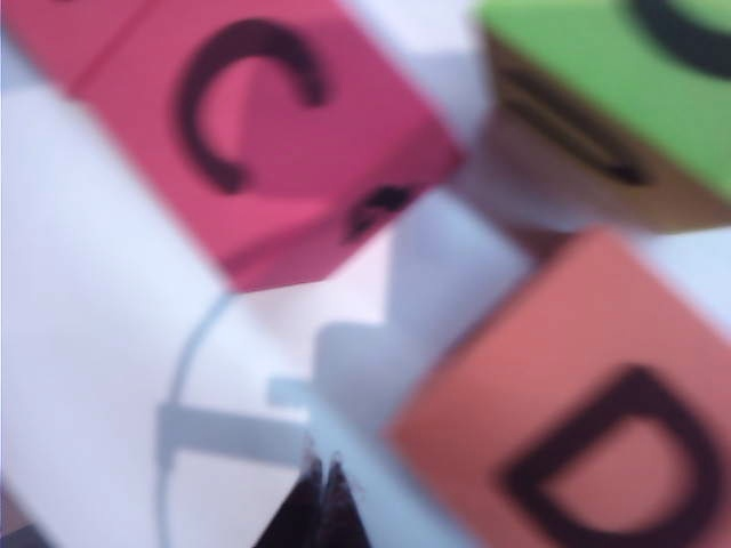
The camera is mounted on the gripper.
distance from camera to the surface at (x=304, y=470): 0.149m
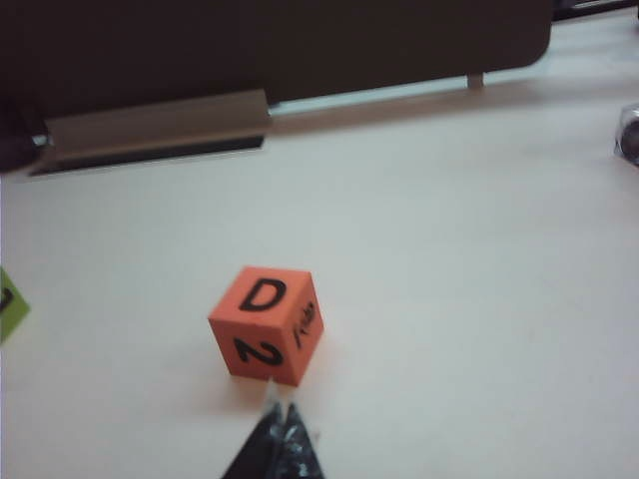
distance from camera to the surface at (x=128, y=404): 0.298m
